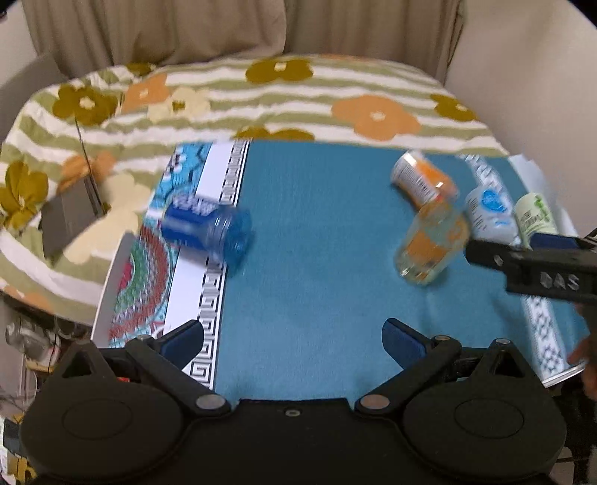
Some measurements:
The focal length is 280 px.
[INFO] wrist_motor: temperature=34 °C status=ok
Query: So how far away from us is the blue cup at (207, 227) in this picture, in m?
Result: roughly 0.267m
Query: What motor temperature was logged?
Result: The logged wrist motor temperature was 34 °C.
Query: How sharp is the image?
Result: Somewhat soft and blurry
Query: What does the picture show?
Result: A robot gripper's view of a blue surface with patterned borders holding several drink-like containers, in front of a bed with a floral striped cover.
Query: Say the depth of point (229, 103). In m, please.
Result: roughly 0.837m
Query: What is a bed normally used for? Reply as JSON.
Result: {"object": "bed", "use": "sleeping or resting"}
